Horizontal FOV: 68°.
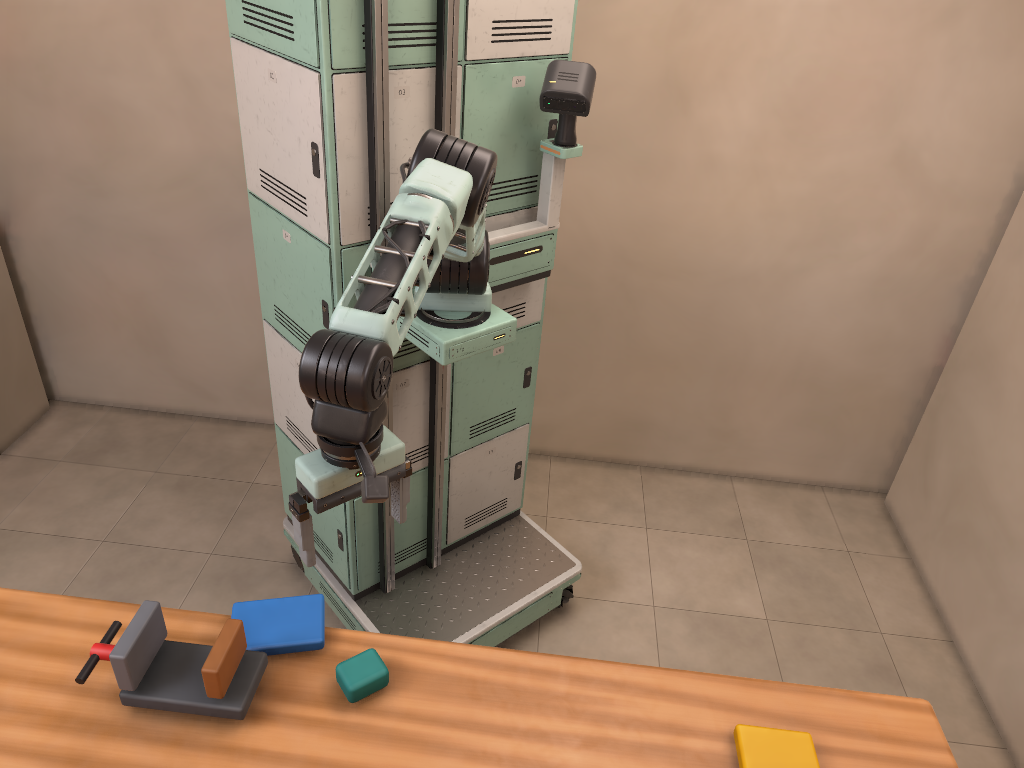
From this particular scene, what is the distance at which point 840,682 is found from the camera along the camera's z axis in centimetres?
197.0

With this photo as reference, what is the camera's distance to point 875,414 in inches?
97.77

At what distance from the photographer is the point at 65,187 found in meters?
2.30

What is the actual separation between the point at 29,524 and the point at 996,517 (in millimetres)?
2708

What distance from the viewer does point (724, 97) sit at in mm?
2004

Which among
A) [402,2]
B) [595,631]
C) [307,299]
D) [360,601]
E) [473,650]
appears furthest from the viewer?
[595,631]

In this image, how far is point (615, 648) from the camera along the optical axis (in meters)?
2.01

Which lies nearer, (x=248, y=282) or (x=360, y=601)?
(x=360, y=601)

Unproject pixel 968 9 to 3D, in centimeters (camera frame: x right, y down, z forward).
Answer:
(112.0, -91.9, 185.0)

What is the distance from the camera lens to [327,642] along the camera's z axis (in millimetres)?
1077

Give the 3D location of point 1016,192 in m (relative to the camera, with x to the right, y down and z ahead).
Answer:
(1.386, -0.526, 2.070)

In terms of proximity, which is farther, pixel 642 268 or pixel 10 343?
pixel 10 343

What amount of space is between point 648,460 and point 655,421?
0.553 feet

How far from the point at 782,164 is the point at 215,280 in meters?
1.76

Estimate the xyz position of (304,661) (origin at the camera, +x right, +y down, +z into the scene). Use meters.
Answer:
(-0.288, 0.386, 1.048)

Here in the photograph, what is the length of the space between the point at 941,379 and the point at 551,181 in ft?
4.99

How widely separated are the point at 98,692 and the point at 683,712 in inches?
30.55

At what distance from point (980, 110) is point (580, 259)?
111.6 centimetres

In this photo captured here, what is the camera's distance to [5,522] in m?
2.22

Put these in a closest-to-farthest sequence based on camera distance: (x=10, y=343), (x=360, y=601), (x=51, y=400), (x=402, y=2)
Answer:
(x=402, y=2), (x=360, y=601), (x=10, y=343), (x=51, y=400)

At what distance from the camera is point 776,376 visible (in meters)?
2.44

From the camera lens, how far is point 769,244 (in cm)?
220.8

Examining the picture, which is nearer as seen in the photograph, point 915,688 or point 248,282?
point 915,688
